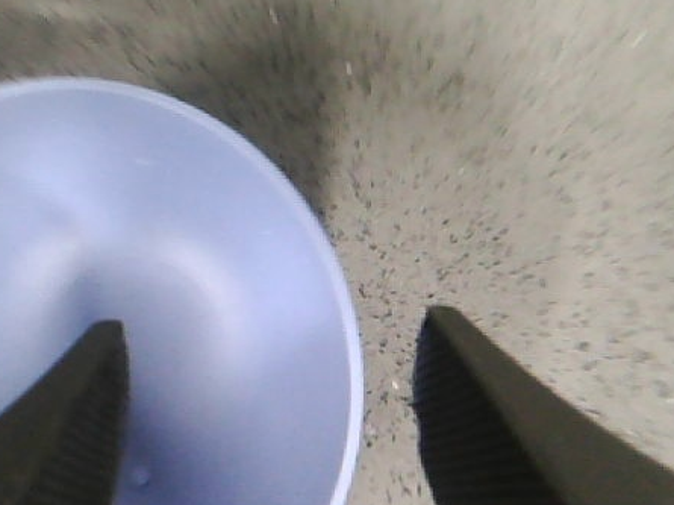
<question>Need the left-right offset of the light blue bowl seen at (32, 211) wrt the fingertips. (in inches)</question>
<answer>Just about 3.0 in left.</answer>
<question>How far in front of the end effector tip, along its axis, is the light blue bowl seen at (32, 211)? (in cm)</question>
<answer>That'd be 11.6 cm.</answer>
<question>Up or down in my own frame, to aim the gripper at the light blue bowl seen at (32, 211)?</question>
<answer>Move down.</answer>
